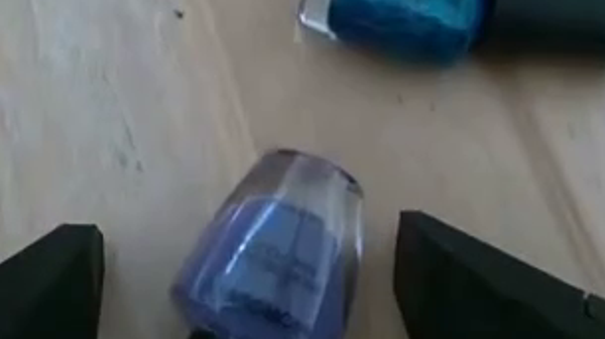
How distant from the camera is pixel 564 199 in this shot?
117 millimetres

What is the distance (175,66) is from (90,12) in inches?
0.74

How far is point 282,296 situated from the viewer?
9.4 centimetres

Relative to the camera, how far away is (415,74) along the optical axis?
11.9cm

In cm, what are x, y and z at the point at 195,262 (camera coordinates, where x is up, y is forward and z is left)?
(-1.4, 9.7, 1.6)

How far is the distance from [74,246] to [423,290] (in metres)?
0.051

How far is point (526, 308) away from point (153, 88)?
0.066 m

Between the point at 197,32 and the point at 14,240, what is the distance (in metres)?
0.048

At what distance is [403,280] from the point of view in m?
0.108

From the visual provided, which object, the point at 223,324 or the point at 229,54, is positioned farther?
the point at 229,54

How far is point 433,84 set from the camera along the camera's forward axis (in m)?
0.119

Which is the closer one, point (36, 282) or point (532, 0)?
point (36, 282)

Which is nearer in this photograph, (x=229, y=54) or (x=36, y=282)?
(x=36, y=282)

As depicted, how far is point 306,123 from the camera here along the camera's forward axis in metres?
0.113

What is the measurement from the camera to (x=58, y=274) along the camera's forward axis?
7.8 cm

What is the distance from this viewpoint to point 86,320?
0.089 m

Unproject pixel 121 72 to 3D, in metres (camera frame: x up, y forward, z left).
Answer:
(0.017, 0.109, 0.032)

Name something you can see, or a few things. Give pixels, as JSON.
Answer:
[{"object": "purple nail polish bottle", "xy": [266, 252]}]
